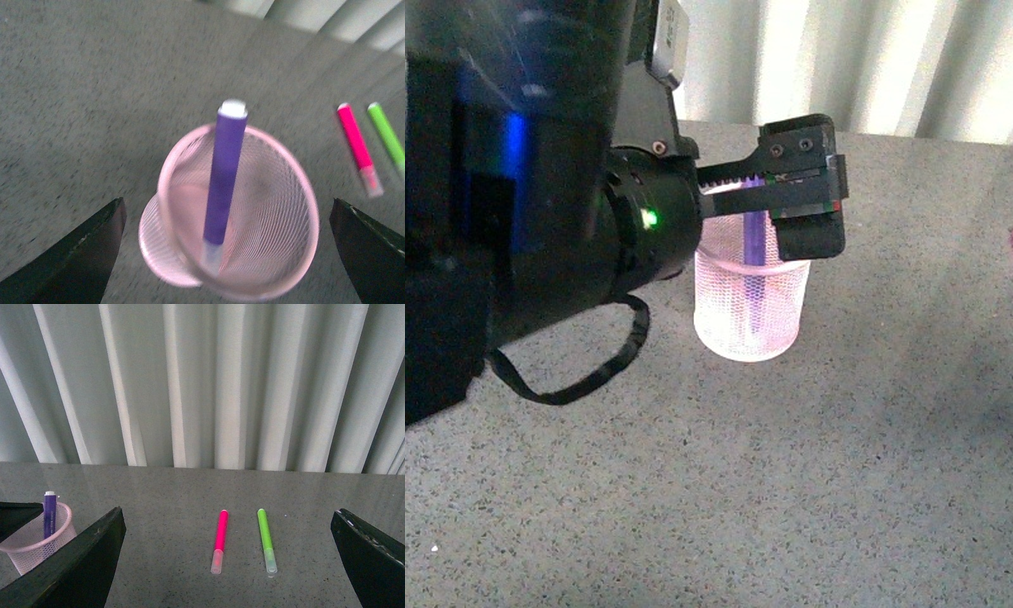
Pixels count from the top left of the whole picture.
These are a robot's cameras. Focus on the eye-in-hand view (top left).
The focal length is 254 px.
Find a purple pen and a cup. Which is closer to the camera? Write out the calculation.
Purple pen: pixel (226, 177), depth ≈ 13.5 cm
Cup: pixel (278, 189), depth ≈ 15.5 cm
Depths: 13.5 < 15.5
Closer: purple pen
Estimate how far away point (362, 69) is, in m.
0.455
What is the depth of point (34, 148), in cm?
19.6
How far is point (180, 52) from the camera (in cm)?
30.5
